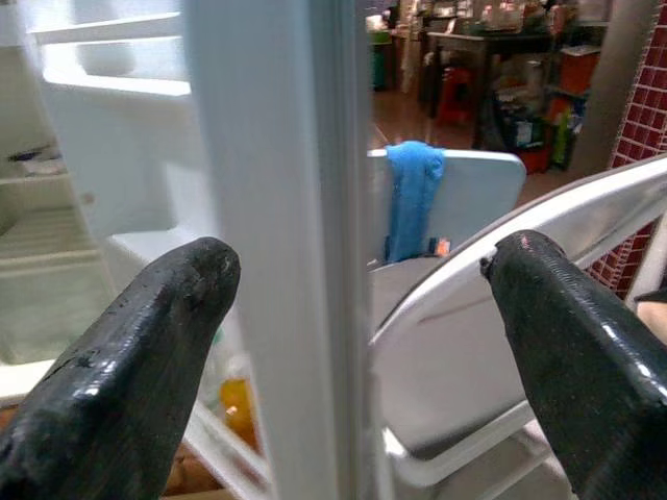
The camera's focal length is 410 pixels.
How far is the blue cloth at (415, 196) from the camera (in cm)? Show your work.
True size ~ 24.1 cm
Opposite edges: (415, 141), (415, 255)
Apparent size = 255 - 141 = 114 px
Depth = focal length * true size / apparent size = 410 * 24.1 / 114 = 86.7 cm
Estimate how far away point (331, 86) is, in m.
0.29
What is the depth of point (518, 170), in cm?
81.5
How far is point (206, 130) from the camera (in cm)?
26.6
